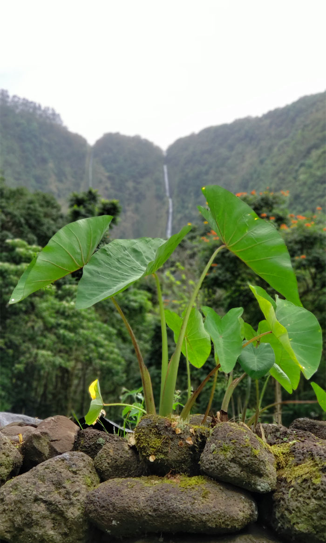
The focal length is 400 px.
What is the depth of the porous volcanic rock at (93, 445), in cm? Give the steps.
Edge pixels: (73, 450), (114, 436)
Real size: about 15.6 cm
Apparent size = sqrt((114 - 73)^2 + (450 - 436)^2) = 43 px
Distance = focal length * real size / apparent size = 400 * 15.6 / 43 = 145.1 cm
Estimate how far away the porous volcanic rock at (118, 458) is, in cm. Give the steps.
Edge pixels: (94, 464), (142, 464)
Real size: about 16.2 cm
Apparent size = 142 - 94 = 48 px
Distance = focal length * real size / apparent size = 400 * 16.2 / 48 = 135.0 cm
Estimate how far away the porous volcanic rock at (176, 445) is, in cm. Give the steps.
Edge pixels: (134, 434), (208, 434)
Real size: about 24.4 cm
Apparent size = 208 - 134 = 74 px
Distance = focal length * real size / apparent size = 400 * 24.4 / 74 = 131.9 cm
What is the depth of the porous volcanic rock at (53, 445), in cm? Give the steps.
Edge pixels: (21, 452), (78, 426)
Real size: about 22.6 cm
Apparent size = sqrt((78 - 21)^2 + (452 - 426)^2) = 63 px
Distance = focal length * real size / apparent size = 400 * 22.6 / 63 = 143.5 cm
